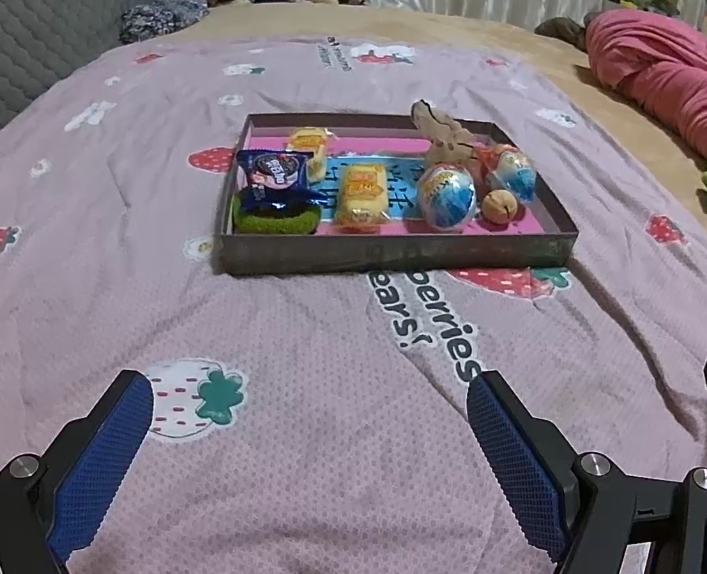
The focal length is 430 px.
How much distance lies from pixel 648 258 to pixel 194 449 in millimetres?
424

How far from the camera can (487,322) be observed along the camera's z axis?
296mm

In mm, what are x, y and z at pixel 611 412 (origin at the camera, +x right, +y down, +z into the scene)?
(167, 83, 234)

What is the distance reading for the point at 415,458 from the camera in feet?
0.70

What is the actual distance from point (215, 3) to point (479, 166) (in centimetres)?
163.0

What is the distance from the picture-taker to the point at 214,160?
435mm

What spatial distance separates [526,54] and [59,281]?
1.21 m

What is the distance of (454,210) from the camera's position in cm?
33.6

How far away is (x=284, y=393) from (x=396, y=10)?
5.095 feet

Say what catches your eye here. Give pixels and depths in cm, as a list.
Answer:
- walnut [499,206]: 37.1 cm

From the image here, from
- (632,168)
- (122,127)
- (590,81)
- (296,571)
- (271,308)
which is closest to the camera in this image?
(296,571)

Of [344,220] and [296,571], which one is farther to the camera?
[344,220]

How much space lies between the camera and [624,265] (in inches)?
13.82

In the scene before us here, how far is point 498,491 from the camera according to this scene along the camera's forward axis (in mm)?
198

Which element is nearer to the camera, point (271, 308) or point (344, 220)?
point (271, 308)

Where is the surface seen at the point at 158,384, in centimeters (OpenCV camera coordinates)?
(-11.3, 5.9, 23.0)

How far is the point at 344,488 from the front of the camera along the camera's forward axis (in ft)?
0.66

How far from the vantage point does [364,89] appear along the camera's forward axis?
0.60m
